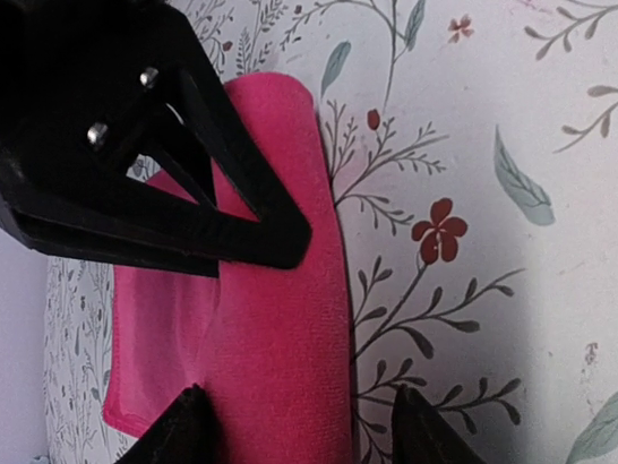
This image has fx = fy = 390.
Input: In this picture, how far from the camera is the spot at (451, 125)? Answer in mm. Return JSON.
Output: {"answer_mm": 111}
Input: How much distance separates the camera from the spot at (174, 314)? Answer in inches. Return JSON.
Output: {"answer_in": 7.2}
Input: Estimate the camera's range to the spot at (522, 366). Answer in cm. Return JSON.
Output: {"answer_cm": 8.6}
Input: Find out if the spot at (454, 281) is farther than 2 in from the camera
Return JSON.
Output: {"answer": true}
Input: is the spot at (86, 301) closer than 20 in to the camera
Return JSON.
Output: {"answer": true}
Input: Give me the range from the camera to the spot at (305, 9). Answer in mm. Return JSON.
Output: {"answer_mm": 168}
